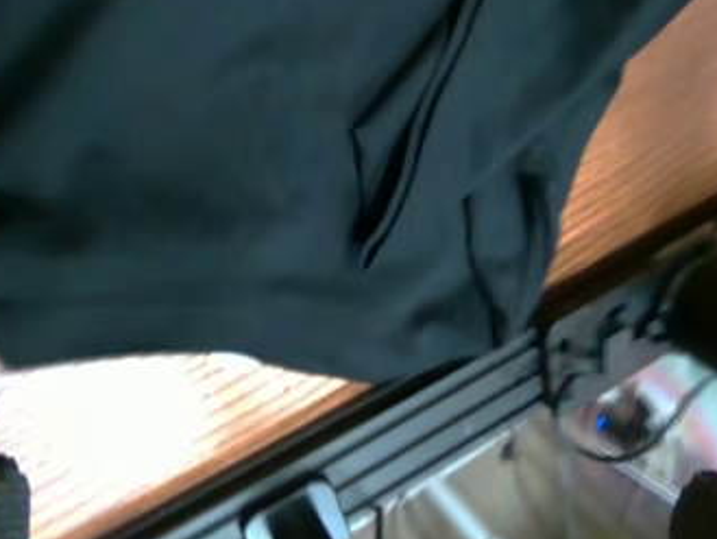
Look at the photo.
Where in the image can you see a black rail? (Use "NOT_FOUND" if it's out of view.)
(484, 422)
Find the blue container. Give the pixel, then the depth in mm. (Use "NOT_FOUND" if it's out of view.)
NOT_FOUND
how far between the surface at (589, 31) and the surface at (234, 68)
The distance separating the surface at (589, 31) and the surface at (234, 68) is roughly 150 mm.
